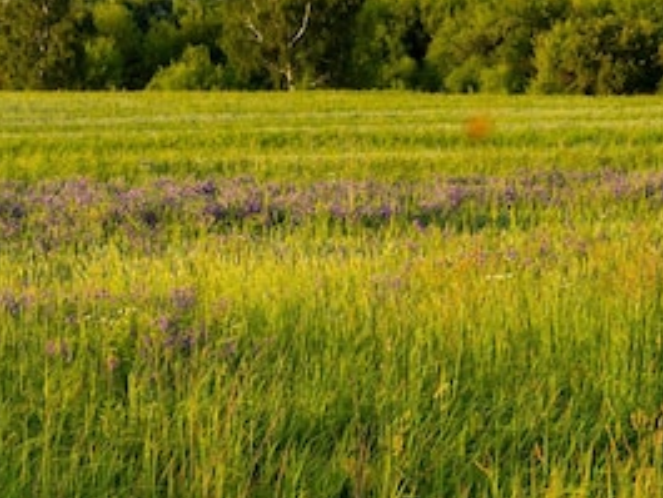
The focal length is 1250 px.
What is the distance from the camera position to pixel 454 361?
222 inches

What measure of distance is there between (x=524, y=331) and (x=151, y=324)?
71.1 inches

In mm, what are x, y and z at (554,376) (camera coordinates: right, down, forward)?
(936, 533, 5341)

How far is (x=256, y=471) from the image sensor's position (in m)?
4.49

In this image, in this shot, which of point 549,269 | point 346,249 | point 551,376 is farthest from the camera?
point 346,249

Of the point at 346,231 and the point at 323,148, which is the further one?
the point at 323,148

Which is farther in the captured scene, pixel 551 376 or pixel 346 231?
pixel 346 231

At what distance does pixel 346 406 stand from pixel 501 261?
3.60 metres

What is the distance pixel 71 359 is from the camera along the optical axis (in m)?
5.59

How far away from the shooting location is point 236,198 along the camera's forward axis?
515 inches

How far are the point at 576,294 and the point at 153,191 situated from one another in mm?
7800

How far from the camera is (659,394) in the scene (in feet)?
17.7

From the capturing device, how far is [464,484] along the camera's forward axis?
14.5ft

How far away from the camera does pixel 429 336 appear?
5.91 m

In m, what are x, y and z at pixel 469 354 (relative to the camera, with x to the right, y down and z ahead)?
(0.63, 0.48, 5.78)

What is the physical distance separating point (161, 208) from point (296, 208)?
137 centimetres

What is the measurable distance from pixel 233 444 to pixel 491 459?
0.94 meters

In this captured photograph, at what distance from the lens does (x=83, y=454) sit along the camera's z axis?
14.7 ft

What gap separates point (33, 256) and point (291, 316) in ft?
11.8

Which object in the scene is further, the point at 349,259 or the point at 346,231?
the point at 346,231

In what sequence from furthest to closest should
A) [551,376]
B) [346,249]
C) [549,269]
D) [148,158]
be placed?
[148,158] → [346,249] → [549,269] → [551,376]

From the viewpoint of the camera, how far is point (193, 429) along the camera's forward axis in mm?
4502

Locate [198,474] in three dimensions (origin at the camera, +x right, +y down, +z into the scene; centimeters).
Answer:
(-44, 74, 419)
